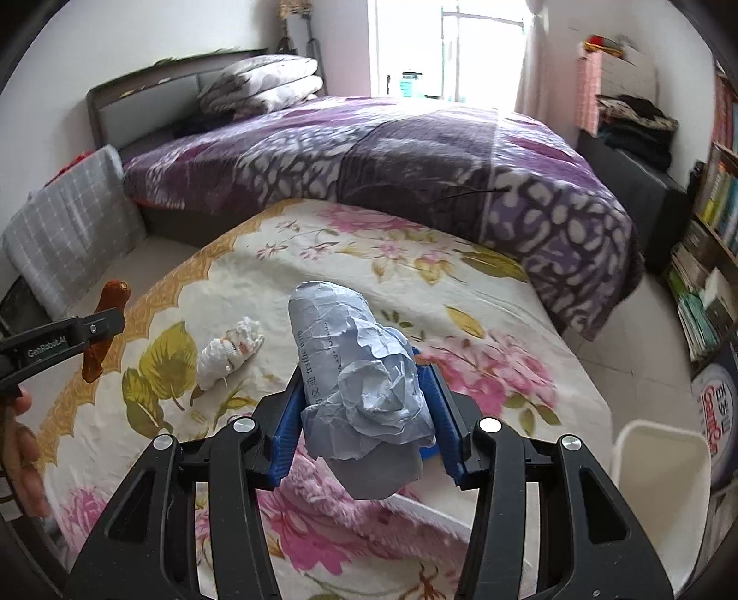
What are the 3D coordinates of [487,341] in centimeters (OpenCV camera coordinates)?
(11.9, 4.0, 26.8)

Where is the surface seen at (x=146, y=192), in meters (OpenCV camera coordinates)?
(-0.856, -0.419, 0.785)

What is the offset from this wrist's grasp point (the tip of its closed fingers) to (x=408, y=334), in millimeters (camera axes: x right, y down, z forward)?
(38, -4, 151)

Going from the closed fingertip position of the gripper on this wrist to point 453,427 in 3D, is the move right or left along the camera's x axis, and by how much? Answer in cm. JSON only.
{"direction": "right", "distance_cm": 2.4}

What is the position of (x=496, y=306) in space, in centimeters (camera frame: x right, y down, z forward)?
(14.6, 0.5, 30.3)

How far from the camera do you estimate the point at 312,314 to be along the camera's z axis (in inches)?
4.32

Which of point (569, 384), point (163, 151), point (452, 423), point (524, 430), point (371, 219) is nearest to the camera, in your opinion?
point (452, 423)

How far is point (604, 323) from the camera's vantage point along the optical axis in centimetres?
40.4

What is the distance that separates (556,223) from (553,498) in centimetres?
42.9

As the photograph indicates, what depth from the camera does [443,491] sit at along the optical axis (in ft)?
0.57

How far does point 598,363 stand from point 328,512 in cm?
68.8

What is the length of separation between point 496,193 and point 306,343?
406mm

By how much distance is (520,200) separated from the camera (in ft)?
1.24

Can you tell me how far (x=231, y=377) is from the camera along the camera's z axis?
0.25 metres

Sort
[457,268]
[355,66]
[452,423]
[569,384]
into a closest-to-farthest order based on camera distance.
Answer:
1. [452,423]
2. [569,384]
3. [457,268]
4. [355,66]

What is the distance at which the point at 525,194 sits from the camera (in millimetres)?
374

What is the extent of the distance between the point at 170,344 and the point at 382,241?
309mm

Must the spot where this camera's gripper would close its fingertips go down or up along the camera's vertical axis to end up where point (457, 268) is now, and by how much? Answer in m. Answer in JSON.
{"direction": "up", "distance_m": 0.078}

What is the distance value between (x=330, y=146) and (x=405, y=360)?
0.53m

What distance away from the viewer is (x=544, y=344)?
277mm

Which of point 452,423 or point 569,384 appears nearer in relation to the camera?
point 452,423

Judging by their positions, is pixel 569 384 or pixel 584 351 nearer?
pixel 569 384

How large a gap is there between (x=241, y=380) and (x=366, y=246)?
0.766 feet

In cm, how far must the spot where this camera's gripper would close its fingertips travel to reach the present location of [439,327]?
16.7

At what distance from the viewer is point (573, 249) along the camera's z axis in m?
0.35

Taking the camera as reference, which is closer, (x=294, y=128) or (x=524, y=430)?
(x=524, y=430)

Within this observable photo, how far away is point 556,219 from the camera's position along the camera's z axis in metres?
0.36
